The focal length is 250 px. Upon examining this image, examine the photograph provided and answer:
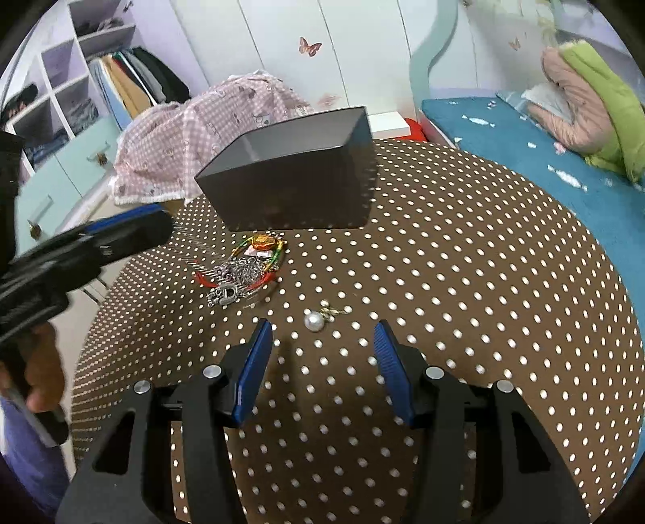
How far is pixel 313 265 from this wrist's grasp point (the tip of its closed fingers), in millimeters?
60

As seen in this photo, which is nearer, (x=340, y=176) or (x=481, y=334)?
(x=481, y=334)

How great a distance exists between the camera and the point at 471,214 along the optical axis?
163 mm

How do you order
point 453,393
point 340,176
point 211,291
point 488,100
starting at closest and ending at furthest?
point 453,393 < point 340,176 < point 211,291 < point 488,100

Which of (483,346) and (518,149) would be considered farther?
(518,149)

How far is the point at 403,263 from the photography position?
156mm

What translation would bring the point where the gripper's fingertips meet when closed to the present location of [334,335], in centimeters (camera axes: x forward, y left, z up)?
(1.0, -0.6, -0.5)

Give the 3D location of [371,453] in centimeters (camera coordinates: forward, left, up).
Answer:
(9.0, -2.3, -8.9)

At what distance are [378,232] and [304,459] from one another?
0.508ft

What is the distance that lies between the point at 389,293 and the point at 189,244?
223 millimetres

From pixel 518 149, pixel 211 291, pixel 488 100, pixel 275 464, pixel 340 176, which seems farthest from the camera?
pixel 488 100

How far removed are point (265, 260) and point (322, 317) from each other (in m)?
0.070

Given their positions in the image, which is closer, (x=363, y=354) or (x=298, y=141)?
(x=363, y=354)

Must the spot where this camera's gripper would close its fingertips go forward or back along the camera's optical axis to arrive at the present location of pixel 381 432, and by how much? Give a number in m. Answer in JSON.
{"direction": "back", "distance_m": 0.034}

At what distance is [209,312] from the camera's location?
17.8 centimetres

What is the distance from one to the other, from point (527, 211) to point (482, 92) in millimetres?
1483

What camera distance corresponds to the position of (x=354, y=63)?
39.71 inches

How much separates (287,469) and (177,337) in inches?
5.25

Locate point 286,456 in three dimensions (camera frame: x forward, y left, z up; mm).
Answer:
(98, 18, -99)

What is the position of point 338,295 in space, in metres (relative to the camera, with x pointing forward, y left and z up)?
(0.156, -0.011, -0.021)

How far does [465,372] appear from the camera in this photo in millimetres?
100

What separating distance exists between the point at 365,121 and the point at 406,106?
1331mm

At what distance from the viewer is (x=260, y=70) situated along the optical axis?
3.122 feet

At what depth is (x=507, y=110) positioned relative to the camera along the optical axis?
84.0cm

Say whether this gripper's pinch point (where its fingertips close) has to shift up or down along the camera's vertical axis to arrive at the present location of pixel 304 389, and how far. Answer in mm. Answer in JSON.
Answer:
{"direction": "down", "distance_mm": 31}

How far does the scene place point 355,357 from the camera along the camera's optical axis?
0.412ft

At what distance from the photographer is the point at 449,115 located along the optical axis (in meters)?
0.915
